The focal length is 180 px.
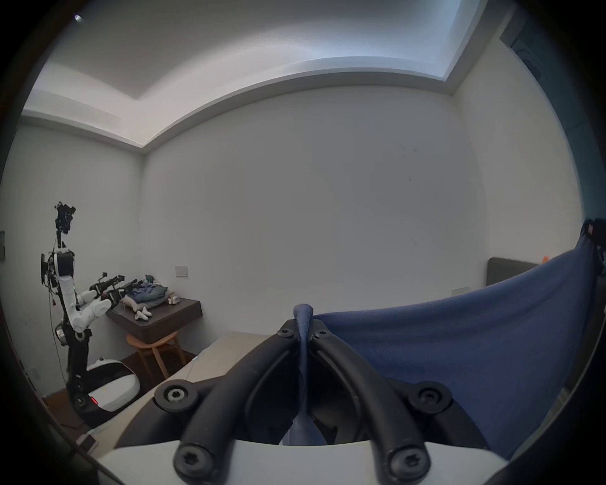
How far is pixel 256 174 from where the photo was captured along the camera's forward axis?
114.8 centimetres

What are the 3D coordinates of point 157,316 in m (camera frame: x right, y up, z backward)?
(-1.010, -0.509, -0.906)

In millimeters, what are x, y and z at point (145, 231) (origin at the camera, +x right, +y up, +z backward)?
(-1655, 120, -1402)

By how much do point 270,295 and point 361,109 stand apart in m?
1.451

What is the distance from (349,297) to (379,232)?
445 millimetres

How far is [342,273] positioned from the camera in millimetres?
1071

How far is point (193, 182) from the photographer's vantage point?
4.108ft

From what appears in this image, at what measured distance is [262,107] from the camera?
3.686 feet

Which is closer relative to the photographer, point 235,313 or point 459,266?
point 459,266

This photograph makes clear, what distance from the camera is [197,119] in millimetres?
1188

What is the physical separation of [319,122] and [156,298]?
1.800 m

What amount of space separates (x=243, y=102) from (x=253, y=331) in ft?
5.967

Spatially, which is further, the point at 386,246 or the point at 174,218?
the point at 174,218

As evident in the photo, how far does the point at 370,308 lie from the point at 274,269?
0.670 meters

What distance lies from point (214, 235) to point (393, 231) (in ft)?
4.025

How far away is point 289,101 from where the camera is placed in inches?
42.68

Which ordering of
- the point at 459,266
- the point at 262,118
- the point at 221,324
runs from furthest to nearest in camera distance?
the point at 221,324
the point at 262,118
the point at 459,266

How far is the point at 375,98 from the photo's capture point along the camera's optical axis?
966 mm

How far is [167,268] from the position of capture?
1.353 m

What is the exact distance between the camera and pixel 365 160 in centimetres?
101.4

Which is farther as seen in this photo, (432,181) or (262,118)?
(262,118)

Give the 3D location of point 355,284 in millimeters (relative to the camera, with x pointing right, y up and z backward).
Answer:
(318, -250, -1059)

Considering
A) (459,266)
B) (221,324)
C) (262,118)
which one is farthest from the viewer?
(221,324)
